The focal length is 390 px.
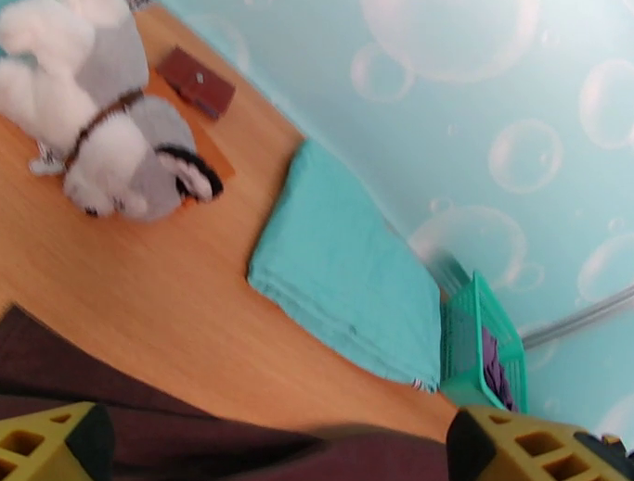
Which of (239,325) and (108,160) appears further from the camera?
(239,325)

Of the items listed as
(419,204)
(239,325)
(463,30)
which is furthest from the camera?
(419,204)

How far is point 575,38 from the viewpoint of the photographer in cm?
44.8

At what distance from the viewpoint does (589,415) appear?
2.240 ft

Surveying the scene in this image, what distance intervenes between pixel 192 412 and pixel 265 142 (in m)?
0.375

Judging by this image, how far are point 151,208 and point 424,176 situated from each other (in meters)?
0.532

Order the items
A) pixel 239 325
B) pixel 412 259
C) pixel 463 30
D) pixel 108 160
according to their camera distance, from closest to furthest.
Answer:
pixel 108 160
pixel 239 325
pixel 463 30
pixel 412 259

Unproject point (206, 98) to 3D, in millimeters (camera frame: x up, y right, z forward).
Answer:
(177, -135, 448)

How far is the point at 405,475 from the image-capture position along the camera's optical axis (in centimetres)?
44.9

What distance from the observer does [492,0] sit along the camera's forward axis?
0.451 metres

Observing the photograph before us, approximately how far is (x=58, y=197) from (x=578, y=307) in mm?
1124

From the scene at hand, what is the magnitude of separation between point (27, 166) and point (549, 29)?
2.329ft

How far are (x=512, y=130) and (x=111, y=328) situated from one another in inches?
25.89

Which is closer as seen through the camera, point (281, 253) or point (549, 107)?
point (281, 253)

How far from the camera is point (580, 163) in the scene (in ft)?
1.965

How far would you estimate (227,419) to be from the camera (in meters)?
0.318

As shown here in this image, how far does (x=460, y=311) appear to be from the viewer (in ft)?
2.274

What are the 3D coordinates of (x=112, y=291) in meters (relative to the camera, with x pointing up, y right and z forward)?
(-0.042, -0.168, 0.288)

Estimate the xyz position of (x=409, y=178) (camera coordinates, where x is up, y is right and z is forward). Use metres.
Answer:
(0.115, 0.173, 0.706)

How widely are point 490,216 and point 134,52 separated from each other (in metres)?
0.687

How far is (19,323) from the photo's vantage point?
0.213 metres

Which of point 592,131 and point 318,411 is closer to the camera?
point 318,411

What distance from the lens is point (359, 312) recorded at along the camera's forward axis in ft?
1.621
